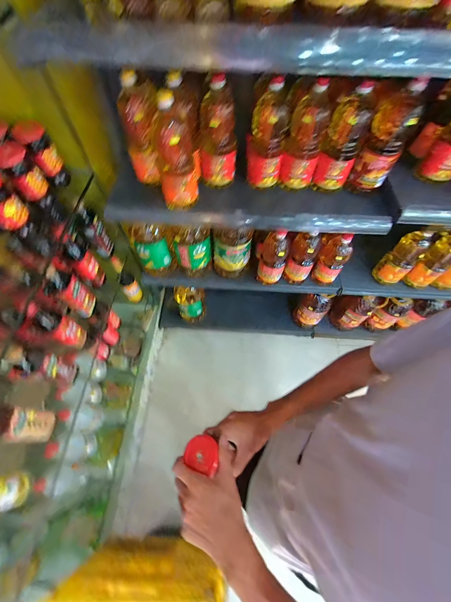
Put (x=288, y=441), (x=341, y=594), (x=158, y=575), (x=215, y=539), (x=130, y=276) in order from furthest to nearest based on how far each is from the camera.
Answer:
(x=130, y=276), (x=158, y=575), (x=288, y=441), (x=215, y=539), (x=341, y=594)

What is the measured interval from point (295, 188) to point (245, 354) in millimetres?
1097

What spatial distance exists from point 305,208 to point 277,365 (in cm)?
105.2

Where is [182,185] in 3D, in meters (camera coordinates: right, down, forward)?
(-0.128, -0.340, 0.717)

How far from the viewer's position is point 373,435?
0.271m

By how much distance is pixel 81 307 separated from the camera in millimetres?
787

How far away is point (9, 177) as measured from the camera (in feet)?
1.836

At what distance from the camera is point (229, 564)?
1.027 feet

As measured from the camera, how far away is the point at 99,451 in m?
1.004

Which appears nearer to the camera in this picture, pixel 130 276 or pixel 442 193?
pixel 442 193

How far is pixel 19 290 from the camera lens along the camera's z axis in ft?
2.246

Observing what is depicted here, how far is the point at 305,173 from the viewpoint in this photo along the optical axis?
747 mm

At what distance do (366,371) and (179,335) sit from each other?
49.21 inches

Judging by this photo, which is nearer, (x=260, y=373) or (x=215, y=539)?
(x=215, y=539)

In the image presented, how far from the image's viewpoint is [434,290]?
101.6cm

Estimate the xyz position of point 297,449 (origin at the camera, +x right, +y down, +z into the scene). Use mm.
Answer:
(134, 274, 451)

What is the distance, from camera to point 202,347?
1.607m

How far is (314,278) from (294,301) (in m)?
0.220

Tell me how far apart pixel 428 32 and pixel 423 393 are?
21.78 inches

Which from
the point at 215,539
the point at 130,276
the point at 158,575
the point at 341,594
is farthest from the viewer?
the point at 130,276

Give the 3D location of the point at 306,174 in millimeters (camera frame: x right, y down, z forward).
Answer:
(250, -388, 750)

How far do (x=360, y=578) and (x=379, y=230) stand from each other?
785mm

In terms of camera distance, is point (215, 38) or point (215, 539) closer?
point (215, 539)
